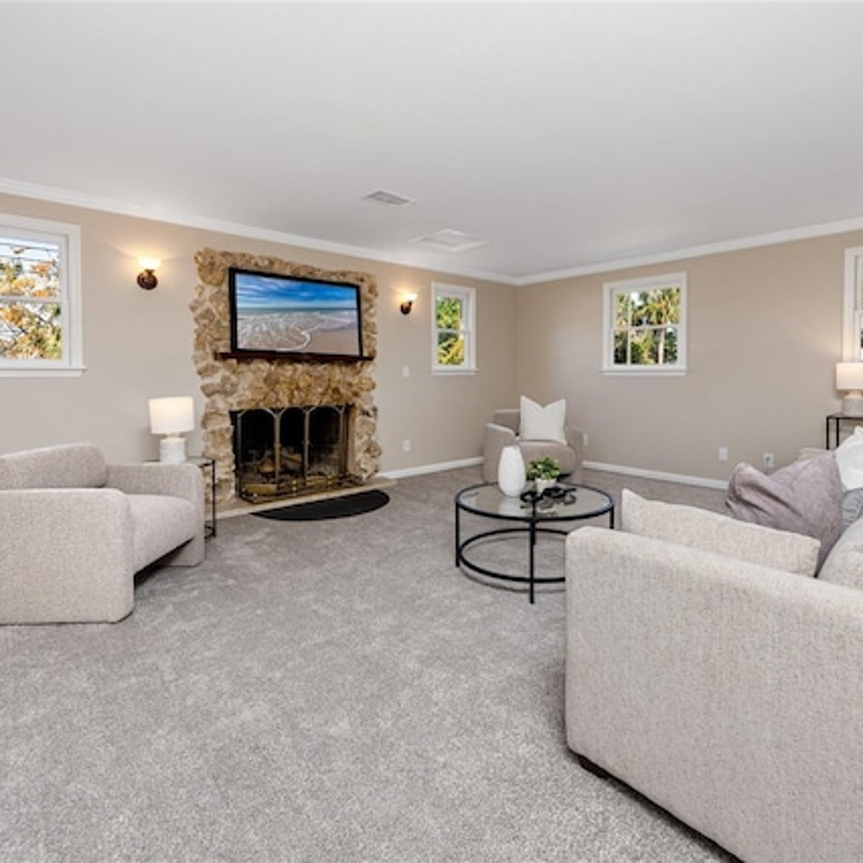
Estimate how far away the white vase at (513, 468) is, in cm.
348.2
